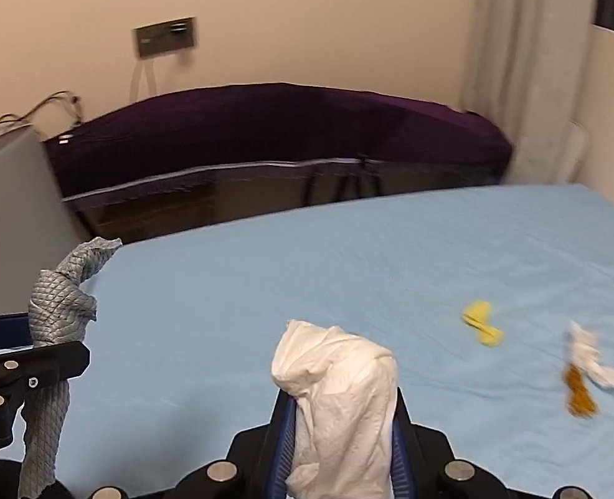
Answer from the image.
> How far off is the spot at pixel (488,98) from the crumpled white tissue at (339,413)? Give it in millimetres.
1256
> which is deeper the spot at pixel (471,117) or the crumpled white tissue at (339,413)
spot at pixel (471,117)
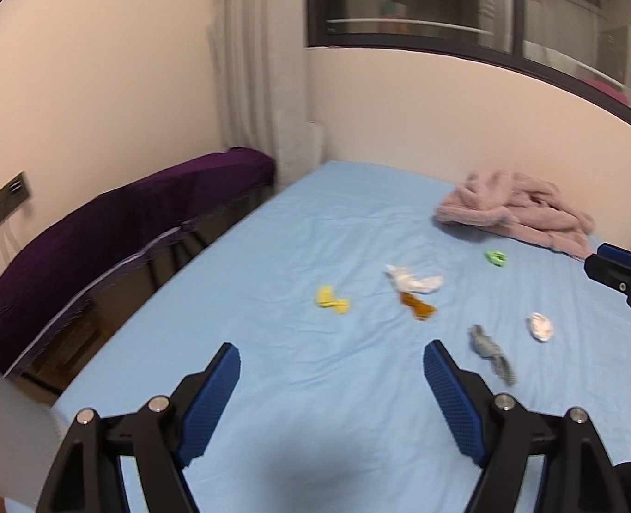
> How far off is the white wad at (541,326) from the spot at pixel (409,146)? Give it in millimetres.
802
> which is deeper the blue bed sheet at (283,249) or the white tissue at (414,281)
blue bed sheet
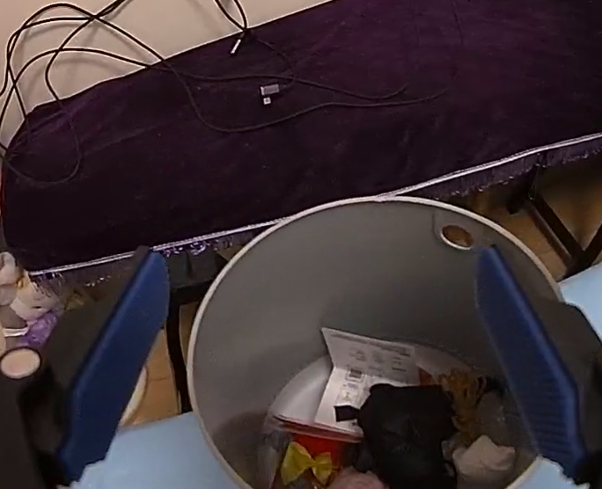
> How far off is the crumpled black rag at (406,435) from the spot at pixel (319,17)? Give it in millimetres.
572
> which is deeper the crumpled black rag at (406,435) or the purple-draped bench at (406,92)
purple-draped bench
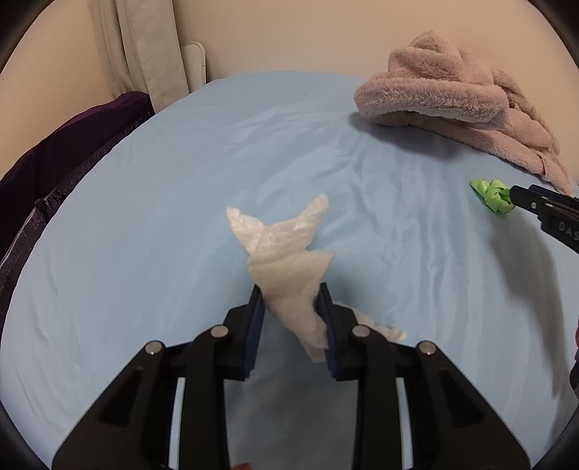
> How far off is the light blue bed sheet at (145,253) from the crumpled white tissue at (286,260)? Give it in millimetres.
146
> which is deeper the light blue bed sheet at (145,253) or the crumpled white tissue at (286,260)
light blue bed sheet
